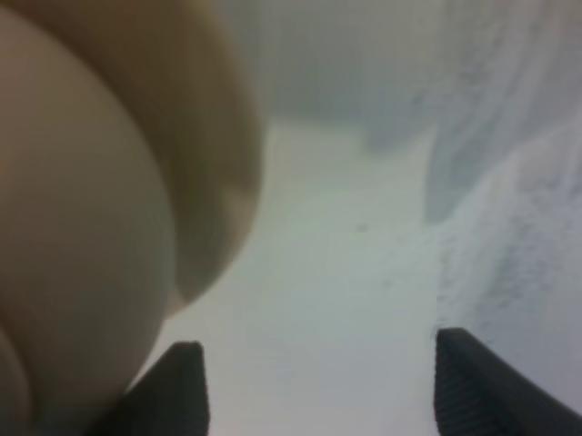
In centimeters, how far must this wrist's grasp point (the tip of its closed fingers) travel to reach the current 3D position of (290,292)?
3.1

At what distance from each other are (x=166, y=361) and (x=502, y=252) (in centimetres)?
9.3

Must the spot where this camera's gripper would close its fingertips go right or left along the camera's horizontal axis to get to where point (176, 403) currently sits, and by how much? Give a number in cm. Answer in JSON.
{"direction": "left", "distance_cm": 2.5}

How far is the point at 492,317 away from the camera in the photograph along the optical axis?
0.527ft

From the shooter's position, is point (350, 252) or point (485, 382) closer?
point (485, 382)

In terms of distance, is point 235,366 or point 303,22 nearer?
point 303,22

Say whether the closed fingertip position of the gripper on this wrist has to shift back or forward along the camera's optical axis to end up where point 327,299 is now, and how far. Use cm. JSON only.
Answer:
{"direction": "forward", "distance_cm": 3.1}

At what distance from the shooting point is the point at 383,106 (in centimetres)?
12.2

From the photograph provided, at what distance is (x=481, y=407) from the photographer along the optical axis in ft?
0.31

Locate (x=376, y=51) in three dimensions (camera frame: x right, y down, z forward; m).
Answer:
(0.018, -0.036, 0.115)

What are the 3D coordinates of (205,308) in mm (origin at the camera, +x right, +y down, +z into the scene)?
(-23, 23, 147)

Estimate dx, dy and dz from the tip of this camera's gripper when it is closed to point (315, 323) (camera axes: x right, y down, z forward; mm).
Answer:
(3, -2, 35)

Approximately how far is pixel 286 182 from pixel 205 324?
0.05m

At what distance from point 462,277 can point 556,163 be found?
38mm

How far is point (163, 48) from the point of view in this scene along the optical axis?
0.361 feet

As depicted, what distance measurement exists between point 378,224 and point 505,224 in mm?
34

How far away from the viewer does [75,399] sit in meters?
0.08

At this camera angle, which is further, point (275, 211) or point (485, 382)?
point (275, 211)

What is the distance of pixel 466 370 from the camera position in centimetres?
10.1

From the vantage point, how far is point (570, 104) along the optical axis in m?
0.13

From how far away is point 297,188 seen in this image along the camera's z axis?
0.430ft

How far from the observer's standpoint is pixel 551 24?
0.12 meters

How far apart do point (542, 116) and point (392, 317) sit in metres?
0.07

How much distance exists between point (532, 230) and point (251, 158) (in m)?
0.08

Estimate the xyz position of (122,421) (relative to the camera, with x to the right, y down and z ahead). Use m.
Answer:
(-0.026, 0.031, 0.086)
